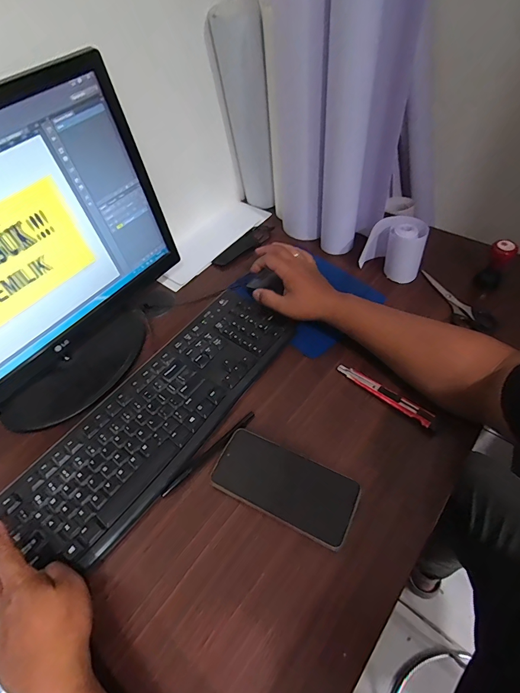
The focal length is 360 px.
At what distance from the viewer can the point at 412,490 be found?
407 millimetres

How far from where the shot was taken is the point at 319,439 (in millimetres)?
453

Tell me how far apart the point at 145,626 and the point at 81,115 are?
0.535m

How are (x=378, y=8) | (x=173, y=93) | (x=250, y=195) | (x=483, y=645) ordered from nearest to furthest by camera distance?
1. (x=378, y=8)
2. (x=483, y=645)
3. (x=173, y=93)
4. (x=250, y=195)

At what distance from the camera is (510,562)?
20.46 inches

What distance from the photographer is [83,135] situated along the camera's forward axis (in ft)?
1.317

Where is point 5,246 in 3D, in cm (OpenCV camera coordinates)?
(-27.4, -10.7, 38.7)

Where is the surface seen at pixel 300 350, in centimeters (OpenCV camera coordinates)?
(6.0, 0.6, 53.7)

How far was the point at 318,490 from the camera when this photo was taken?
0.408 m

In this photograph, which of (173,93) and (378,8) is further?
(173,93)

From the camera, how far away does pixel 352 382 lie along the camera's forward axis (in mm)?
501

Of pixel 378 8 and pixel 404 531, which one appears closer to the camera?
pixel 404 531

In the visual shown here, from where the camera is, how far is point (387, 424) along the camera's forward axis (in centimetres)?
45.7

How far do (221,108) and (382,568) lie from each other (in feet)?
2.429

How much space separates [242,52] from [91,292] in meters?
0.443

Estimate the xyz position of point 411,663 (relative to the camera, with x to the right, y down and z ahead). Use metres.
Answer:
(0.373, 0.778, 0.885)

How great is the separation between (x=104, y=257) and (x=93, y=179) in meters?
0.096

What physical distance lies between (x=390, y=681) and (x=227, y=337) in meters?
0.950

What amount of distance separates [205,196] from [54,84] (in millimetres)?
404

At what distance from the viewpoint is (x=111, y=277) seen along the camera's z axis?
1.646 feet

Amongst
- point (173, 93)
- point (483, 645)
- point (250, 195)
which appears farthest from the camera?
point (250, 195)

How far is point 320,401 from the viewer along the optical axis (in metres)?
0.487

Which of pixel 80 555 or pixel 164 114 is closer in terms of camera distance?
pixel 80 555
